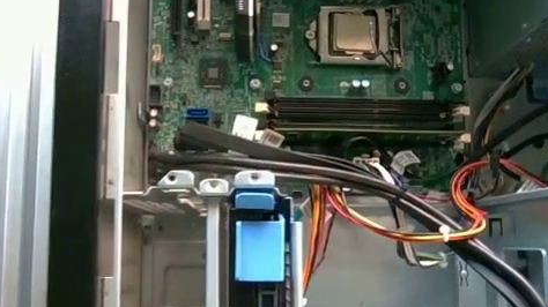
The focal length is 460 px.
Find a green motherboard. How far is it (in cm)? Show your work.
Pixel: (357, 8)
Edge pixels: (152, 36), (461, 36)
Span in the image = 461 − 152 = 309 px
True span ≈ 24.3 cm
Depth = focal length × true span / span in the image = 460 × 24.3 / 309 = 36.2 cm
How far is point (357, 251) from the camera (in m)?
0.359
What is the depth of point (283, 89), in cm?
34.9
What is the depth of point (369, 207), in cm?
36.0
